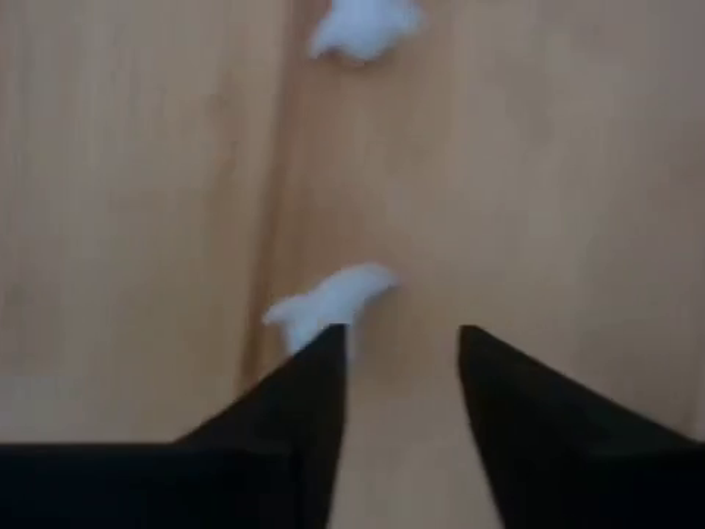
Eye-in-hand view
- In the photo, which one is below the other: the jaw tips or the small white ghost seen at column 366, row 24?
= the jaw tips
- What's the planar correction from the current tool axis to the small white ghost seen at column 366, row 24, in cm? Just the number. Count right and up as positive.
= (-1.1, 7.3)
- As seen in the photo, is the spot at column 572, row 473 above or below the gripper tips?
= below
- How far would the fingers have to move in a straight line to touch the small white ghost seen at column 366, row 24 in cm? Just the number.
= 8.4
